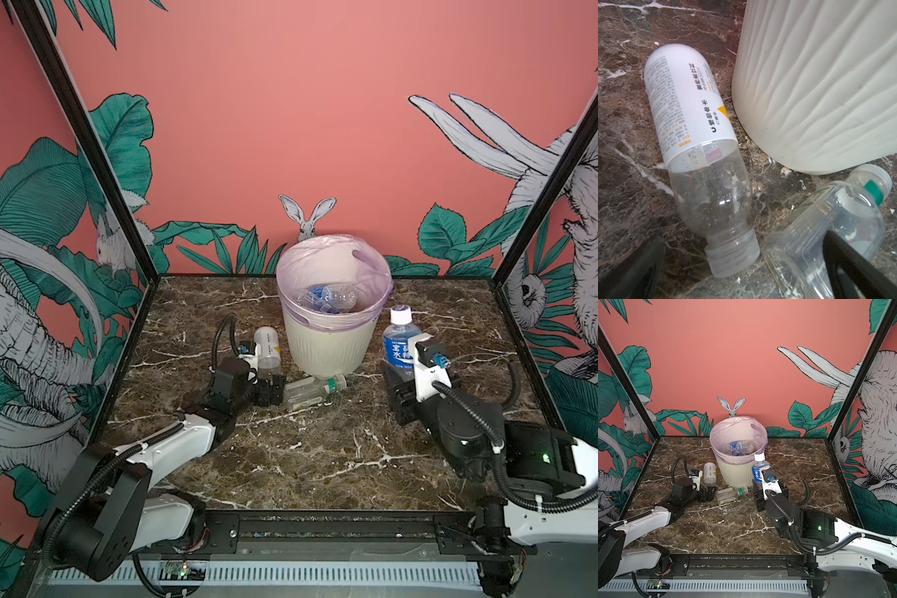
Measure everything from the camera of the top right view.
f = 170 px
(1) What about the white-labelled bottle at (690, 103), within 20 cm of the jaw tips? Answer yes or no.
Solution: Yes
